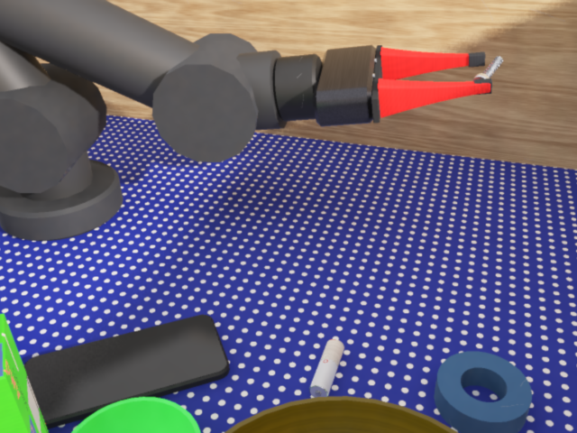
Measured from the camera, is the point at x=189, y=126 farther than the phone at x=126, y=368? yes
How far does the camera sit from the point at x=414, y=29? 69.6 cm
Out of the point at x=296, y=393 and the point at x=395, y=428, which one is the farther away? the point at x=296, y=393
